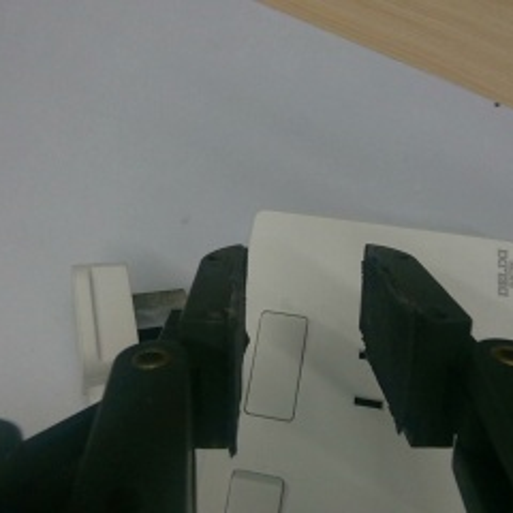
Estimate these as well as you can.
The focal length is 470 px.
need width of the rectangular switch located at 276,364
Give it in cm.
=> 1.3 cm
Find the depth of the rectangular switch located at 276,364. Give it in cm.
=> 13.1 cm
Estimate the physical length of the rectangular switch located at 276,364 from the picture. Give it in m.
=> 0.029 m
